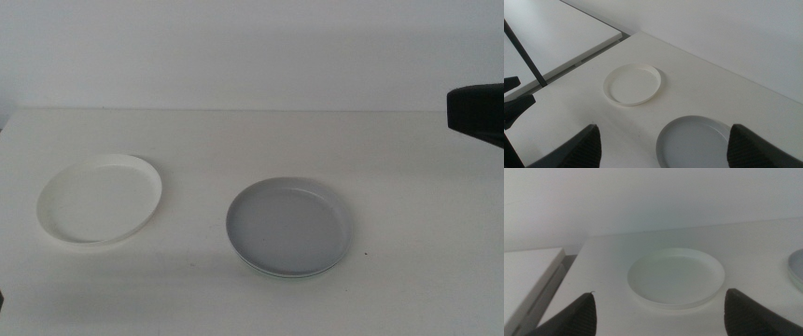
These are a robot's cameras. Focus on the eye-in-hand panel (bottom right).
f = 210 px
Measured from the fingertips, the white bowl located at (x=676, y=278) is 0.296 m away.
